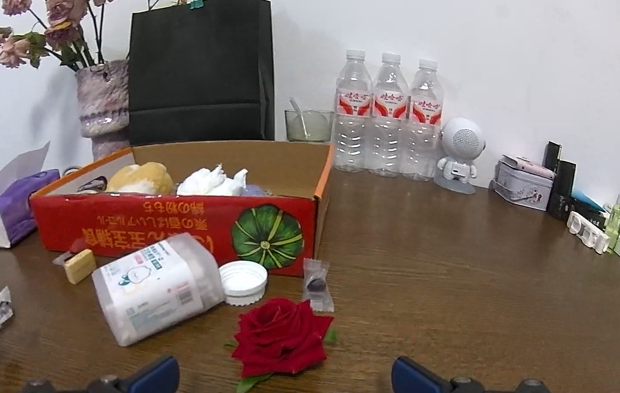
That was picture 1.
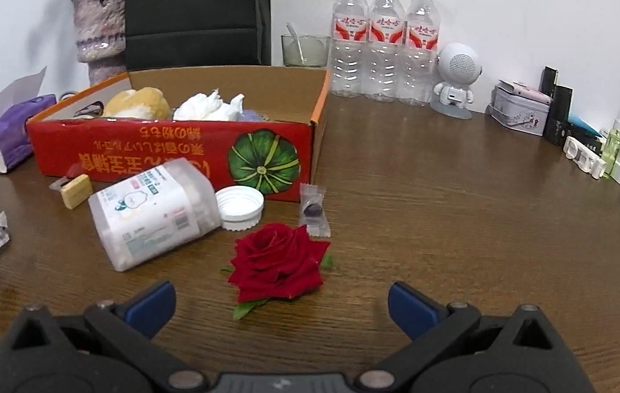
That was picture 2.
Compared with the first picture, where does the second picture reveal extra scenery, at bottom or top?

Bottom.

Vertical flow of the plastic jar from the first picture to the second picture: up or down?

Up.

